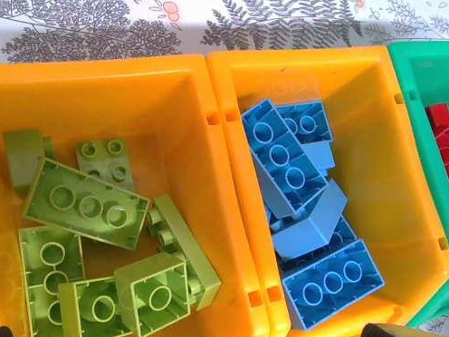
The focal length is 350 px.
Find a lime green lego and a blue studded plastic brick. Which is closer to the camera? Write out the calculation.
Lime green lego: at (69, 199), depth ≈ 18.7 cm
Blue studded plastic brick: at (342, 276), depth ≈ 21.2 cm
Comparison: 18.7 < 21.2
Answer: lime green lego
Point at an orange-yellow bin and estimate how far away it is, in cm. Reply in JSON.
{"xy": [155, 101], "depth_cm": 19.4}
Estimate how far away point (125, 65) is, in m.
0.165
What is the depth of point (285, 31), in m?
0.291
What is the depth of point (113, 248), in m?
0.223
